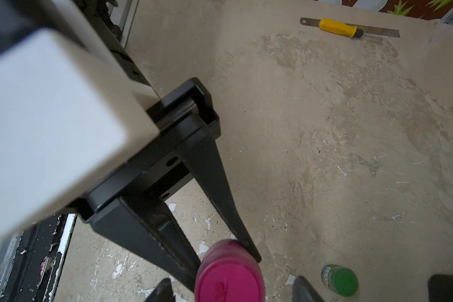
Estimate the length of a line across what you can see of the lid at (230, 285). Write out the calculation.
True span ≈ 3.2 cm
Endpoints: (194, 285), (264, 285)
Apparent span = 264 - 194 = 70 px
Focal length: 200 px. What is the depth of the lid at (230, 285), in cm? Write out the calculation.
Depth = focal length * true span / apparent span = 200 * 3.2 / 70 = 9.1 cm
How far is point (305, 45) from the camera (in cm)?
40.0
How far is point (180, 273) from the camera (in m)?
0.109
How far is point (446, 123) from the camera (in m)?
0.383
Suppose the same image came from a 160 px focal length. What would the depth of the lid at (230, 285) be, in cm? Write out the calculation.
Depth = focal length * true span / apparent span = 160 * 3.2 / 70 = 7.3 cm
